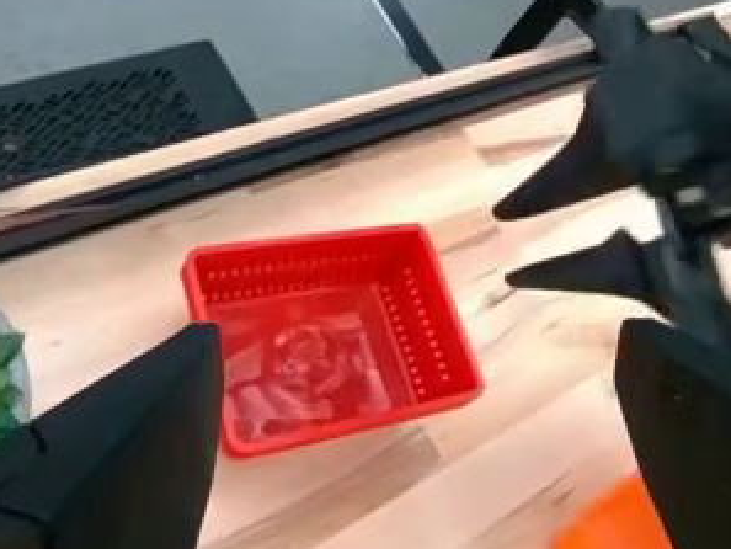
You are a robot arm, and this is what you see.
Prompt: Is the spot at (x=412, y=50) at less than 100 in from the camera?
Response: yes

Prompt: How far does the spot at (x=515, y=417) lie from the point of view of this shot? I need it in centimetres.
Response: Estimated at 55.1 cm.

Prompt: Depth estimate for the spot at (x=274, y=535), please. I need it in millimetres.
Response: Looks like 454 mm.

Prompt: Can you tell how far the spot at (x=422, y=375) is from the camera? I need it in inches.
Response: Roughly 19.5 in from the viewpoint.

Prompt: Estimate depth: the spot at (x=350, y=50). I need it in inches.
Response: Estimated at 72.4 in.

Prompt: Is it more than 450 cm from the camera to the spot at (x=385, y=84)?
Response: no

